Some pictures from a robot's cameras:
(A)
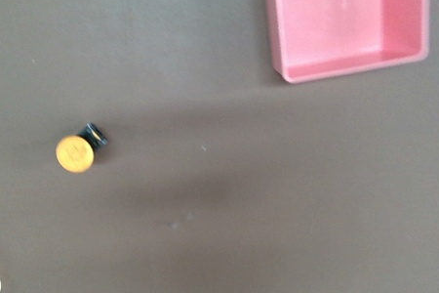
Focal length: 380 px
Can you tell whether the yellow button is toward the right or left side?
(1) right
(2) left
2
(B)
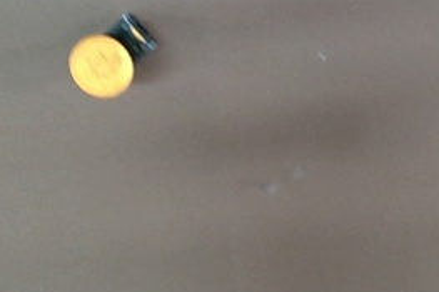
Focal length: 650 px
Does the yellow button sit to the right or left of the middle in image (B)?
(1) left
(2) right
1
